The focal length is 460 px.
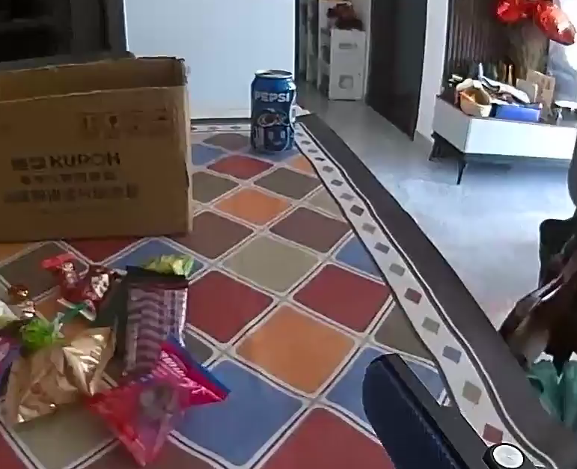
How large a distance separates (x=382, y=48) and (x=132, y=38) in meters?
2.56

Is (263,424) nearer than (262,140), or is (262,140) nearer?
(263,424)

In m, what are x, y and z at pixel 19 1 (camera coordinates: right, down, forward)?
(-1.043, -0.966, 1.470)

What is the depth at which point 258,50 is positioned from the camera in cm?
154.3

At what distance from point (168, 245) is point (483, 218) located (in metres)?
2.02

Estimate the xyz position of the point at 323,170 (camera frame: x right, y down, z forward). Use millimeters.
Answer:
(47, -82, 599)

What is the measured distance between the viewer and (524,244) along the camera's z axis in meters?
1.94

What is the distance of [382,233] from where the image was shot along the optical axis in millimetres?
475

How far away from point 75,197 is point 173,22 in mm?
1248

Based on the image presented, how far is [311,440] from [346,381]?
0.06 m

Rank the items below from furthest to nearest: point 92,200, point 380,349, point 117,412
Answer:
point 92,200
point 380,349
point 117,412

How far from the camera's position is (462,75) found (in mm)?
2523

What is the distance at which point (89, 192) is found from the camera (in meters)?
0.39

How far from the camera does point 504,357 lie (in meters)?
0.33

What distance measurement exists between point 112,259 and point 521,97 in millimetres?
2541

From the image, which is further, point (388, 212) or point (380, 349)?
point (388, 212)

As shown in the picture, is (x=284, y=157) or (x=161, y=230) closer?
(x=161, y=230)

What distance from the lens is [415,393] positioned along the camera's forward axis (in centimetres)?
9.3

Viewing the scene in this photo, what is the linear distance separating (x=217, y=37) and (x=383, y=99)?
7.695ft

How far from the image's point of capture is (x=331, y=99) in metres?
3.76

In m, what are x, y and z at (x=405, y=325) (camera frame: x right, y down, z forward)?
(0.096, 0.071, 0.356)

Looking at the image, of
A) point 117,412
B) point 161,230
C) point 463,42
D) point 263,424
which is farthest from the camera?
point 463,42

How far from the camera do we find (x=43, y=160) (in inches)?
14.26
